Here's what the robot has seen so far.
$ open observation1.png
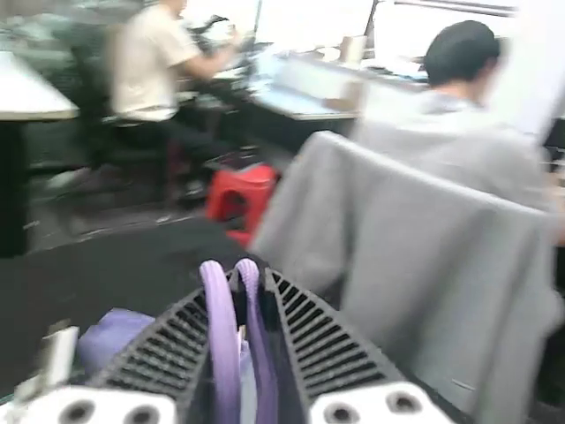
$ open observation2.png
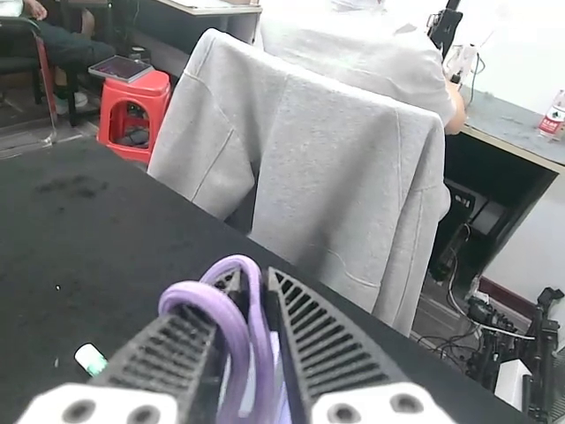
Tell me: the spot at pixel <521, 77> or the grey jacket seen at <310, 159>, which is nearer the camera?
the grey jacket seen at <310, 159>
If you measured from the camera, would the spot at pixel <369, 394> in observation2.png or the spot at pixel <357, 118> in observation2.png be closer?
the spot at pixel <369, 394> in observation2.png
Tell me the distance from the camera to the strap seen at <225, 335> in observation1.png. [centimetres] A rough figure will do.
10 centimeters
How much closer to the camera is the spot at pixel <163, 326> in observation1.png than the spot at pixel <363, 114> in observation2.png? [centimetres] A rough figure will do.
47 centimeters
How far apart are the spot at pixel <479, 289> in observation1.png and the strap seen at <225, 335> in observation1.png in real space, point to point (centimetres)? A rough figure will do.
61 centimeters
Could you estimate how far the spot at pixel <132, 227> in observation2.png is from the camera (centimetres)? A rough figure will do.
60 centimeters
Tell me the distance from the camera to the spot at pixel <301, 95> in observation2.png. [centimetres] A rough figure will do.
60 centimeters
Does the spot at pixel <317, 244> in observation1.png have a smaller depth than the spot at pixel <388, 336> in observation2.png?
no
